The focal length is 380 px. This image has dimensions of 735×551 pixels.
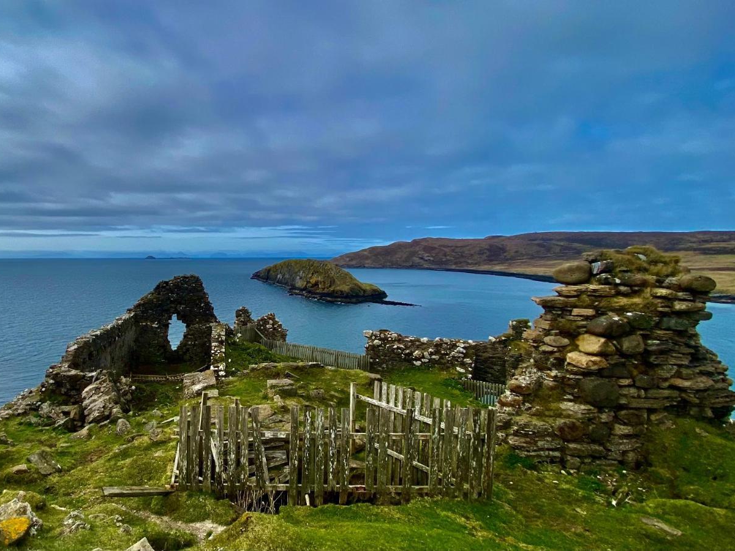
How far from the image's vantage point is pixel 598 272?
1167 centimetres

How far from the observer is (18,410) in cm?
1263

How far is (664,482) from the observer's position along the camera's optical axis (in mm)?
9437

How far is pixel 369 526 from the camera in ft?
19.8

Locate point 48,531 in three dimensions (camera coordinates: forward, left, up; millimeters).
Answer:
(4937, 4115, -3310)

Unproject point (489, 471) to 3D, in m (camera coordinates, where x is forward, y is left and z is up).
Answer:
(8.15, -2.59, -4.20)

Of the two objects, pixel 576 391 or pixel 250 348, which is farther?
pixel 250 348

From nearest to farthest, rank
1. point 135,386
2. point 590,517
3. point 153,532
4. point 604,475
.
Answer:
point 153,532
point 590,517
point 604,475
point 135,386

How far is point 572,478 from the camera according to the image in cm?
972

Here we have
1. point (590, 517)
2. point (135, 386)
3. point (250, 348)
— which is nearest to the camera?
point (590, 517)

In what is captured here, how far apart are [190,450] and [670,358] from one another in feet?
39.8

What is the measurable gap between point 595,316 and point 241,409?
987cm

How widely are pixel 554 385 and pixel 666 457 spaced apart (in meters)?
3.01

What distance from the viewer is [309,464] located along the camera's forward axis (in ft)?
24.6

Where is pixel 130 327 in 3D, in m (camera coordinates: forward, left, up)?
(23.79, 14.73, -3.29)

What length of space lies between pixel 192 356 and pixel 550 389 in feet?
76.1

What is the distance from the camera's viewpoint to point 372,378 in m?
18.5

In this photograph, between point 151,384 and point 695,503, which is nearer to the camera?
point 695,503

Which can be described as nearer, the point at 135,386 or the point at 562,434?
the point at 562,434

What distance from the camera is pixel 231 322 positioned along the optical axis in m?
59.2

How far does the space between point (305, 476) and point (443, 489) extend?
2854 millimetres

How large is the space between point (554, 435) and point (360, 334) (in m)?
45.2

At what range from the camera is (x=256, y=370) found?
17.8m
